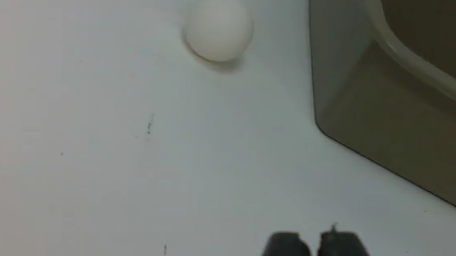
The ball at pixel <219, 24> is approximately 4 cm in width.
Looking through the camera, the ball at pixel <219, 24> is about 42 cm away.
